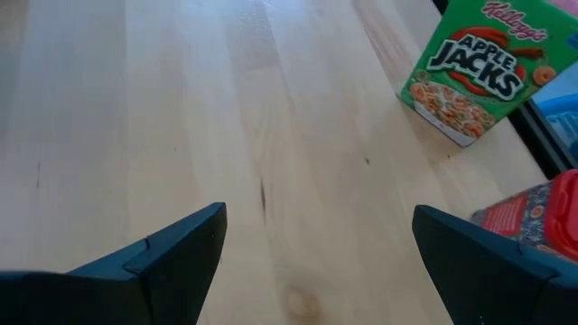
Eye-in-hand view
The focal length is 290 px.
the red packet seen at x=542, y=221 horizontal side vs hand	right
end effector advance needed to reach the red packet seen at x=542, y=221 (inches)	1.3
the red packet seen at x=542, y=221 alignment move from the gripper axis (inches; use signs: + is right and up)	[4.6, -0.9]
